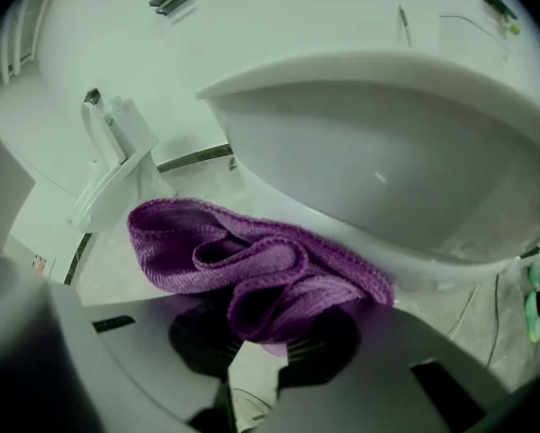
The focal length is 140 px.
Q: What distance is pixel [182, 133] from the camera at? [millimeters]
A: 945 millimeters.
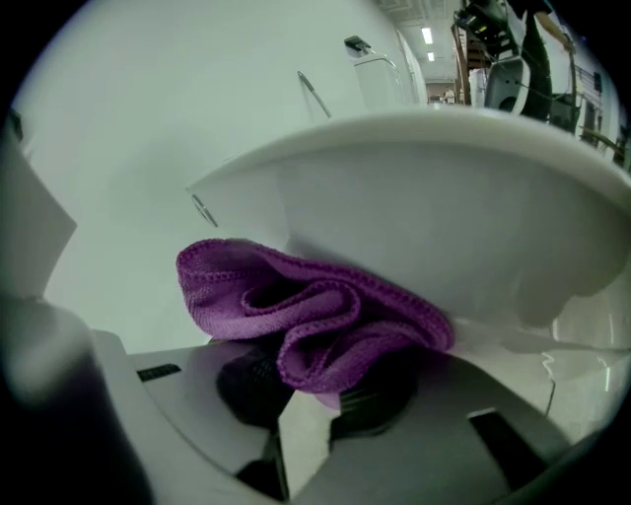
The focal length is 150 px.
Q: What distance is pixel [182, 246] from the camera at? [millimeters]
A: 383 millimeters.
